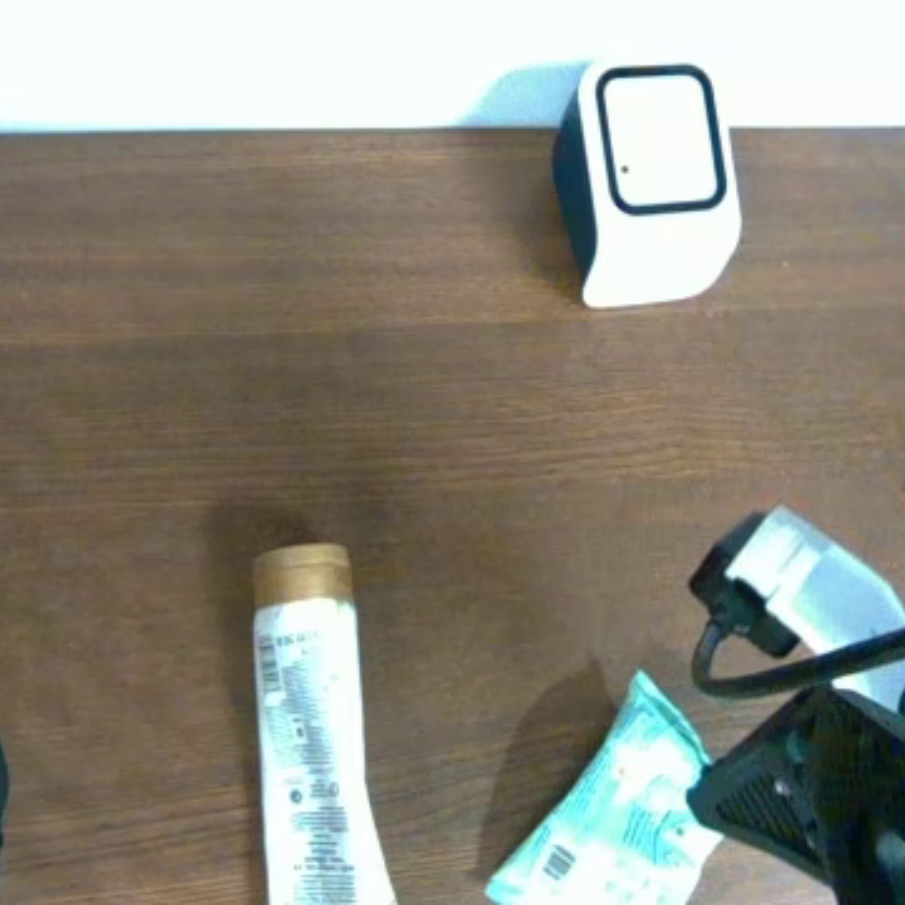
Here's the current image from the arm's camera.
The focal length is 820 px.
the tube at pixel 323,845 horizontal side vs hand: left
required vertical end effector shift to the tube at pixel 323,845, wrist frame: 23.2 cm down
